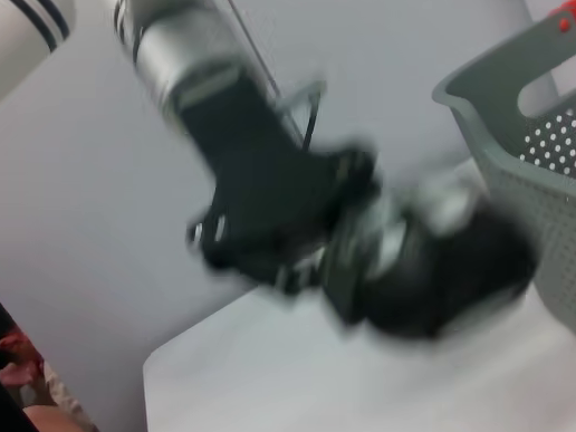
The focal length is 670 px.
The z-distance from the camera to pixel (245, 380) is 25.7 inches.
The real-world distance between pixel (447, 142) and pixel (566, 9) is approximately 14.3 inches.
In this image, the depth of pixel (480, 61) is roughly 19.7 inches.
From where the picture was taken, pixel (447, 142) is about 34.2 inches away.
In camera coordinates, pixel (142, 326) has a depth of 32.2 inches.
